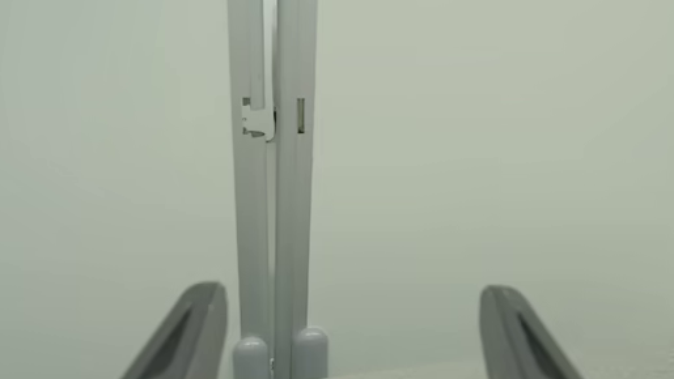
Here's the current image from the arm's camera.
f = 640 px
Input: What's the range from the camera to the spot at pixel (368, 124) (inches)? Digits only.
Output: 26.0
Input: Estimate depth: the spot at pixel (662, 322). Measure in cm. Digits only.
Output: 87.5
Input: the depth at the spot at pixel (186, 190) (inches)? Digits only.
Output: 24.6
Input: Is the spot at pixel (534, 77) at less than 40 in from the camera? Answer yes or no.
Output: Yes.
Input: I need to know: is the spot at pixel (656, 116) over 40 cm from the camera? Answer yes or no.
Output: Yes.
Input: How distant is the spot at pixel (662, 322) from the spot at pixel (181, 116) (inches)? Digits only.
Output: 27.8
